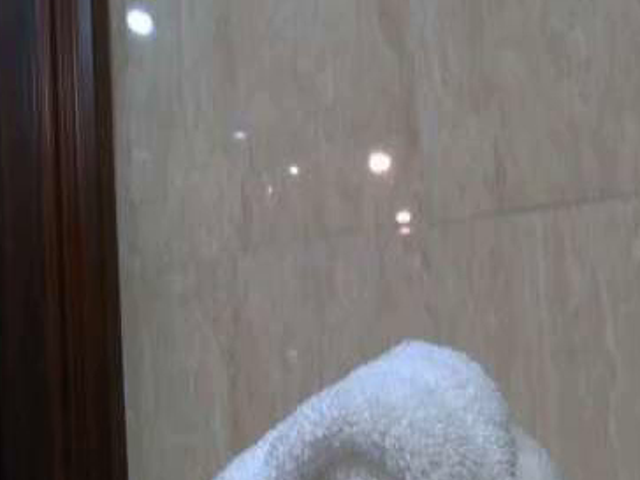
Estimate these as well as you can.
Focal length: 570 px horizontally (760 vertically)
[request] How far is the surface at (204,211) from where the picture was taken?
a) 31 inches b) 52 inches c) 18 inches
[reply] c) 18 inches
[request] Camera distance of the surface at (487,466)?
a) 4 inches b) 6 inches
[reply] b) 6 inches
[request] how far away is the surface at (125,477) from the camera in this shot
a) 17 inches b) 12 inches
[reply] a) 17 inches
